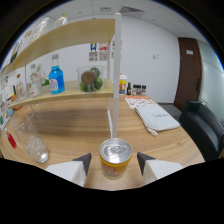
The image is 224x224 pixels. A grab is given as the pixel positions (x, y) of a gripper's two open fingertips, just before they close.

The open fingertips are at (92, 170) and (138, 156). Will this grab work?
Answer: Yes

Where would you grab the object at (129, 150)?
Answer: [[95, 156], [134, 159]]

